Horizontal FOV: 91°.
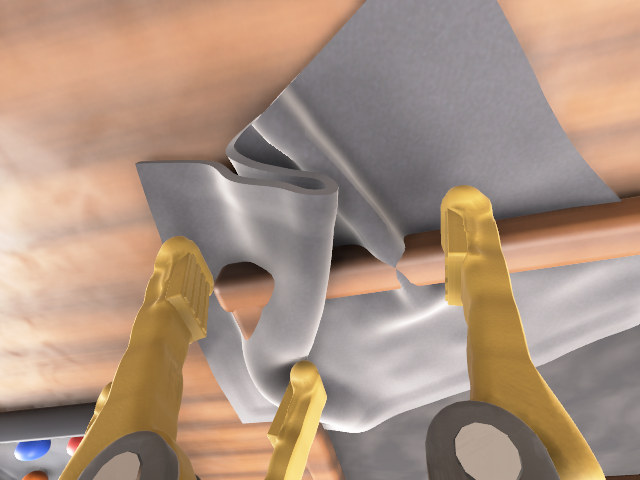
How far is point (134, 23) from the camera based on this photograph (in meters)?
0.121

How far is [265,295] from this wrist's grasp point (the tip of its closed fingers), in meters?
0.043

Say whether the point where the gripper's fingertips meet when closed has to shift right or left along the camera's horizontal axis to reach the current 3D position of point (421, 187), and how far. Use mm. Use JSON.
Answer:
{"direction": "right", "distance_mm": 49}

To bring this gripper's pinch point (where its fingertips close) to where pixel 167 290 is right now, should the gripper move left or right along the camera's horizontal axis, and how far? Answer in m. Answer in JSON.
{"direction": "left", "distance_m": 0.051}

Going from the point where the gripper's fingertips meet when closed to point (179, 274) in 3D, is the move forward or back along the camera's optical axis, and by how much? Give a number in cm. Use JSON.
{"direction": "back", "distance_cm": 2.1}

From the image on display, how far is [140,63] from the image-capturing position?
0.128 meters

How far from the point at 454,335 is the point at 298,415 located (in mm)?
99

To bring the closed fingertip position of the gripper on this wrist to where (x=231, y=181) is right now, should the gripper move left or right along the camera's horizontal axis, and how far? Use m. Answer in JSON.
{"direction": "left", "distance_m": 0.035}

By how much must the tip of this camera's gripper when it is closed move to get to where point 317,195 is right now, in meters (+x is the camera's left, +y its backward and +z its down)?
(0.000, 0.024, -0.016)

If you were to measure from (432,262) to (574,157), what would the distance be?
76mm

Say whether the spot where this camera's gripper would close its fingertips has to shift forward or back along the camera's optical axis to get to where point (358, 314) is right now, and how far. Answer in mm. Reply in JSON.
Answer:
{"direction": "forward", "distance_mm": 41}

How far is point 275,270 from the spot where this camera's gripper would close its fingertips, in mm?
28

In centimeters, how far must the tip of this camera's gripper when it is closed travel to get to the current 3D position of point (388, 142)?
5.3

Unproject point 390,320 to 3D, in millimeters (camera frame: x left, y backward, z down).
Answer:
(-38, -171, 44)

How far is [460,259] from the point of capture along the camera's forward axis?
0.303ft

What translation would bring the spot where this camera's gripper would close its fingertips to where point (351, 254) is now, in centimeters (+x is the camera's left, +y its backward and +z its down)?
(-1.6, -1.5, 0.7)

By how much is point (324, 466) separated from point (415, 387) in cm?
10.5

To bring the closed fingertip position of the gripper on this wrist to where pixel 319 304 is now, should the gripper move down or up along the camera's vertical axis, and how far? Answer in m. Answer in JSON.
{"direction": "down", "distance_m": 0.030}

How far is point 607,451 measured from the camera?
0.829ft

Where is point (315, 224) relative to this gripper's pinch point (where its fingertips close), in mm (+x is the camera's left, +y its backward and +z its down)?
(1, 16, -6)
